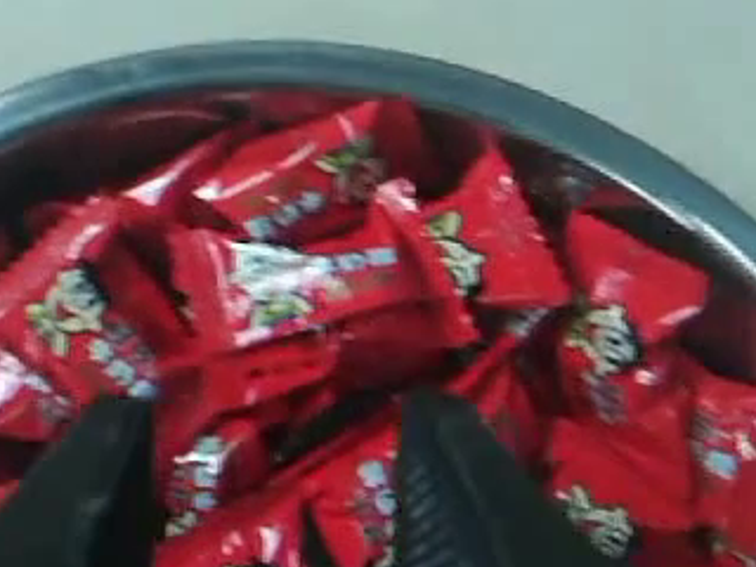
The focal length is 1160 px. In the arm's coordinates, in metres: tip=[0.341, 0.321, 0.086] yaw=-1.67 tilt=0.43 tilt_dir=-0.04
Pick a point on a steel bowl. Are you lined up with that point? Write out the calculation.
Steel bowl: at (69, 131)
Going straight down, the gripper lands at: (282, 392)
Offset right in the picture ≈ -0.036 m
Offset up in the picture ≈ 0.043 m
Picture right, in the arm's axes = (cos(yaw), sin(yaw)) = (cos(-1.67), sin(-1.67)) = (-0.099, -0.995)
Picture up, in the arm's axes = (-sin(yaw), cos(yaw)) = (0.995, -0.099)
Move = offset right × picture right + offset up × picture up = -0.036 × (-0.099, -0.995) + 0.043 × (0.995, -0.099) = (0.046, 0.032) m
Target = tip + move = (0.341, 0.321) + (0.046, 0.032) = (0.387, 0.353) m
Length of the move = √(0.046² + 0.032²) = 0.056 m
Lined up (within 0.02 m)? 0.056 ≥ 0.02, so no
